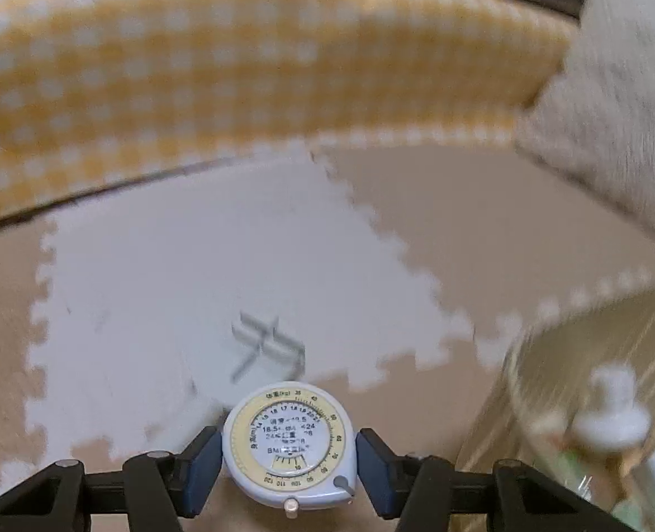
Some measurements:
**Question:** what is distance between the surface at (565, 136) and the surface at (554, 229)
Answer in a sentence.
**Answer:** Measured in 3D, the distance from the surface at (565, 136) to the surface at (554, 229) is 188 millimetres.

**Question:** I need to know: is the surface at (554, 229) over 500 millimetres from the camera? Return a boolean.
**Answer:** False

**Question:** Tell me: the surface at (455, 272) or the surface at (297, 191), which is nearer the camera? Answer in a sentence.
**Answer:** In this photo, of the surface at (455, 272) and the surface at (297, 191), the one closer to the camera is the surface at (455, 272).

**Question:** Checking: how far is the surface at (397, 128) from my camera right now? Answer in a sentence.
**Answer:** In this image, the depth of the surface at (397, 128) is roughly 489 millimetres.

